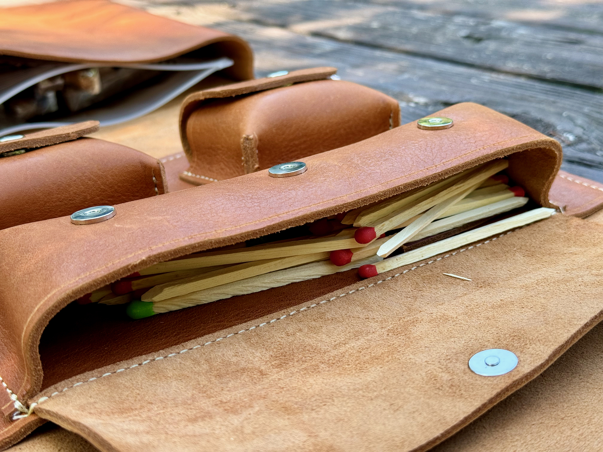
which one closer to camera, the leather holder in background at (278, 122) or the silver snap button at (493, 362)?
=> The silver snap button, it seems.
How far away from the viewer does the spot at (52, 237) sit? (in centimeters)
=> It's roughly 19.4 cm from the lens.
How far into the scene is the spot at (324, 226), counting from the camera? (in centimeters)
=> Depth: 22.6 cm.
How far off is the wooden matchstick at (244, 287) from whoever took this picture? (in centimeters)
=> Maybe 21.6 cm.
